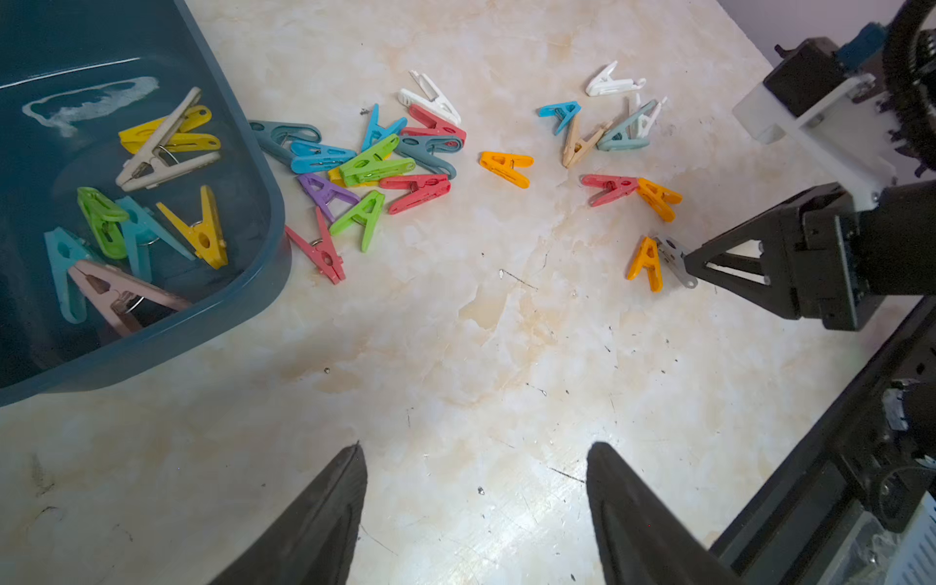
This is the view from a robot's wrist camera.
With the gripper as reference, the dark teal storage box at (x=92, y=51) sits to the left.
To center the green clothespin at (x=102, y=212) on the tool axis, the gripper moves 223 millimetres to the left and 35 millimetres up.
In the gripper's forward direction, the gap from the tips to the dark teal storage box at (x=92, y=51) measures 218 millimetres.
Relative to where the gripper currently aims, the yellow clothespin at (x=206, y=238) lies 174 millimetres to the left and 15 millimetres up.
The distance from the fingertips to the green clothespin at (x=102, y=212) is 262 millimetres.
